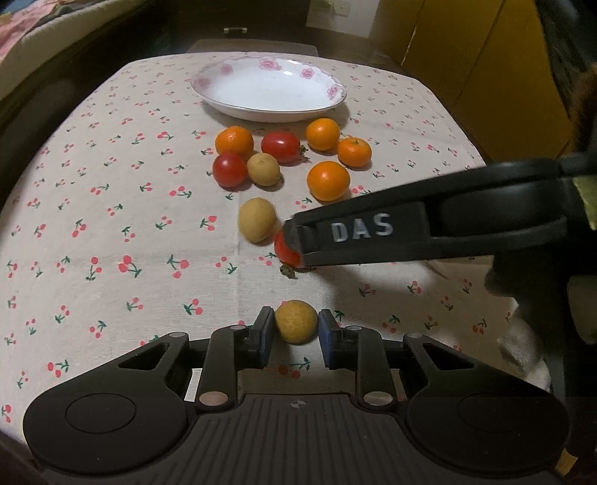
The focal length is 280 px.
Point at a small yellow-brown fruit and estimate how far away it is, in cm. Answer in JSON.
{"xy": [296, 321], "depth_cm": 14.3}
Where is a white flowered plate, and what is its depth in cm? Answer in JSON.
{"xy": [269, 114], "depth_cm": 24.1}
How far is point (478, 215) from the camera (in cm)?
5.7
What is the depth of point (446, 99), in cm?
79.0
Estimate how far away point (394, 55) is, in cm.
103.2
